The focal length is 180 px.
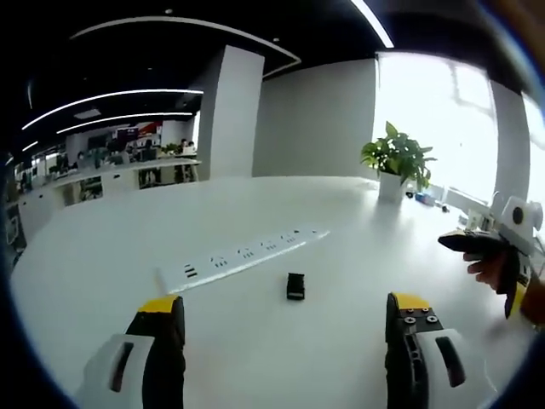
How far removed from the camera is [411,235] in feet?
1.208

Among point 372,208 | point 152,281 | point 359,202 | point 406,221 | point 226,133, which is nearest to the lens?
point 152,281

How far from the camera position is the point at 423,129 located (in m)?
1.473

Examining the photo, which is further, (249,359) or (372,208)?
(372,208)

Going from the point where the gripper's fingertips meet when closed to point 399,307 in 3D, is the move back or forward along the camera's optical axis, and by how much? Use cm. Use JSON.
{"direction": "back", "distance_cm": 5.5}

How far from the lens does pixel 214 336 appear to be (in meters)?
0.122

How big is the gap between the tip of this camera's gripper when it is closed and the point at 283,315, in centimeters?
5.9

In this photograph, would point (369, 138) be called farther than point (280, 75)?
No

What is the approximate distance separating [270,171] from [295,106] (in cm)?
128.9

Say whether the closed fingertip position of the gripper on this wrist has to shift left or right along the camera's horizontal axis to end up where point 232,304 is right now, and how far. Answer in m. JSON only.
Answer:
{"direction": "left", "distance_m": 0.046}

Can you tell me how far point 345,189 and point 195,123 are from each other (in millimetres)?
6198

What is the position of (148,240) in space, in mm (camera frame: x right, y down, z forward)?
(-223, 44, 244)

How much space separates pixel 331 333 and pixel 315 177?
1022mm

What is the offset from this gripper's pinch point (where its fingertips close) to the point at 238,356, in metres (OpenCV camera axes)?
(-0.032, 0.063, -0.016)

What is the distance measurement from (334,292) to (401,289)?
0.340 feet

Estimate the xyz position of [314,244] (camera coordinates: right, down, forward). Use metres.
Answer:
(0.058, 0.051, 0.302)

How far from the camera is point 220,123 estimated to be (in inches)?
81.58

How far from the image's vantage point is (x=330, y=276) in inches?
8.71

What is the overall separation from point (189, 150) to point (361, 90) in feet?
14.405

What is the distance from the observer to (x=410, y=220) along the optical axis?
0.490m

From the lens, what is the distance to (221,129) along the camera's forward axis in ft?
6.969

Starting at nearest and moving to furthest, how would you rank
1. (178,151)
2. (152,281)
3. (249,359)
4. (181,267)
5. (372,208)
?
(249,359)
(152,281)
(181,267)
(372,208)
(178,151)

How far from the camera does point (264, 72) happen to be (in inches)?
101.91

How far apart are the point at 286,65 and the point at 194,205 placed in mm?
3086

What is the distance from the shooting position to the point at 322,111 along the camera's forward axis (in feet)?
7.529

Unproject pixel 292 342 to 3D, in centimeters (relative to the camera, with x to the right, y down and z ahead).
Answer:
(1.0, 11.1, 12.7)

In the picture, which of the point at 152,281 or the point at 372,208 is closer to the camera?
the point at 152,281
